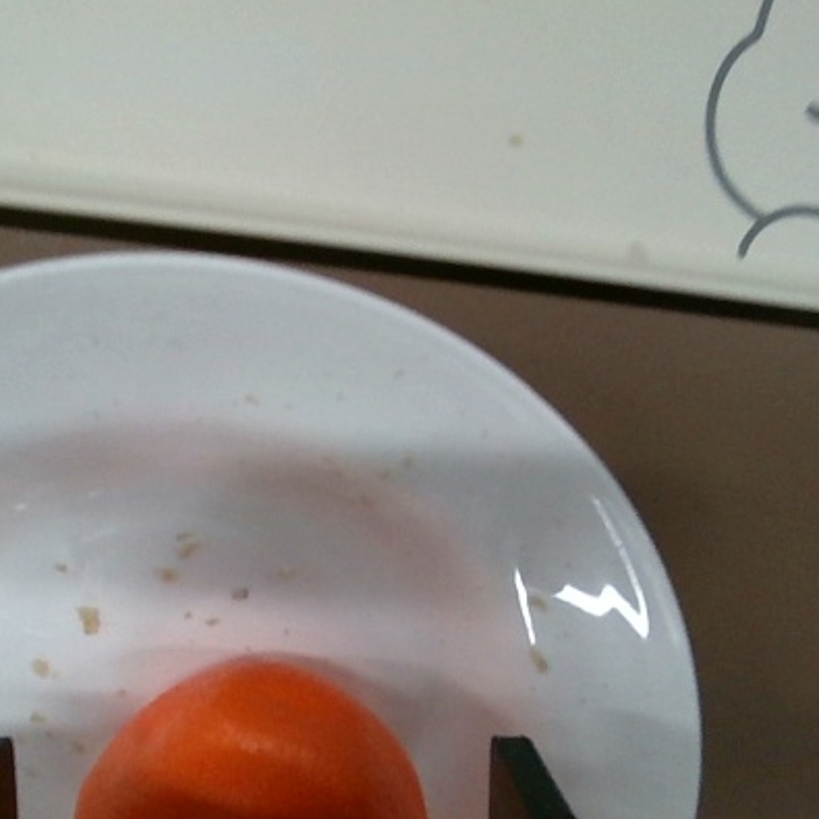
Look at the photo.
- Camera distance of the orange? Report lengths in mm. Roughly is fine. Format: JSON
- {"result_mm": 142}
